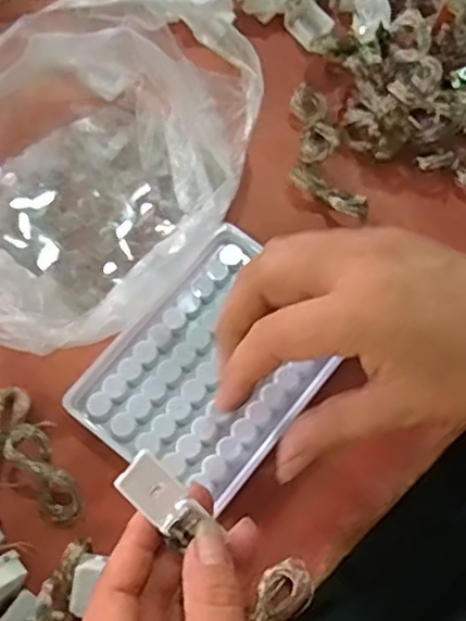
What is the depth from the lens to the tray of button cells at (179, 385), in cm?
35.2
